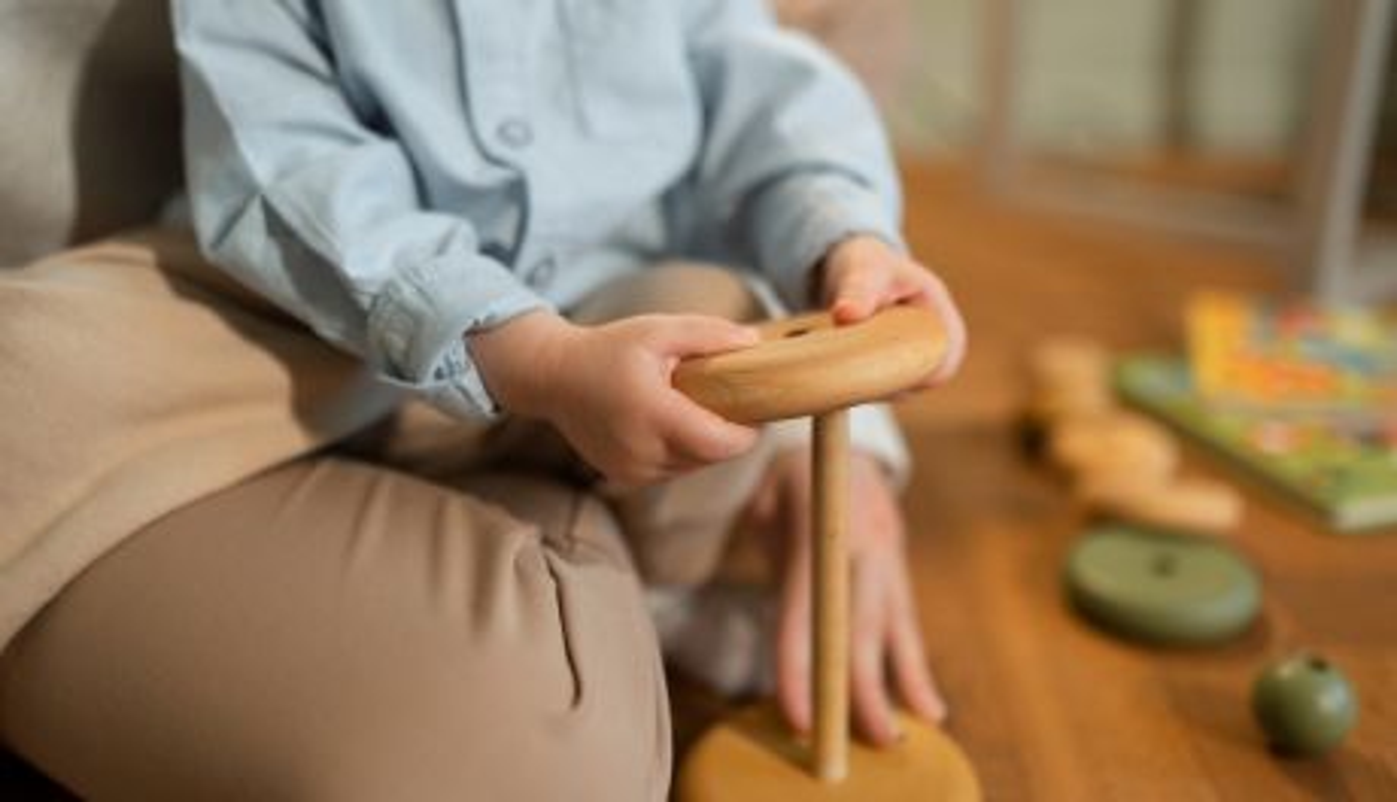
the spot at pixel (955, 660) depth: 959 millimetres
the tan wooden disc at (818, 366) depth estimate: 712 millimetres
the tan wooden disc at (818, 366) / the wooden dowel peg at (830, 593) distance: 115 millimetres
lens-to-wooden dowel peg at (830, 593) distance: 794 millimetres
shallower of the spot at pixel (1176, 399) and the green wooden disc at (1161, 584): The green wooden disc at (1161, 584)
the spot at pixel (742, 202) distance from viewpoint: 928 millimetres
